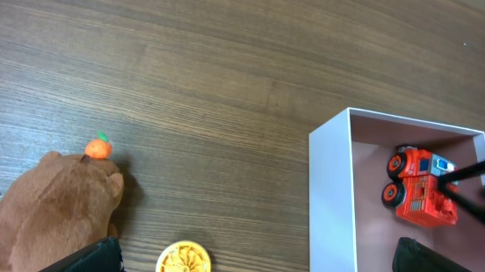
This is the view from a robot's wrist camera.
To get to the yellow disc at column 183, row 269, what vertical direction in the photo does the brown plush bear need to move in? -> Down
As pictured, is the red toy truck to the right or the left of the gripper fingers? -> Right
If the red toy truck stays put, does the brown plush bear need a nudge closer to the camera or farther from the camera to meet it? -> Farther
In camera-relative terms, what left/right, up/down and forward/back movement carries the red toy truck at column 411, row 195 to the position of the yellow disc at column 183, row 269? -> Left by 26.0 cm, down by 5.8 cm, back by 8.0 cm
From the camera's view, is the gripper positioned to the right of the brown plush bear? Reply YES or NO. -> YES
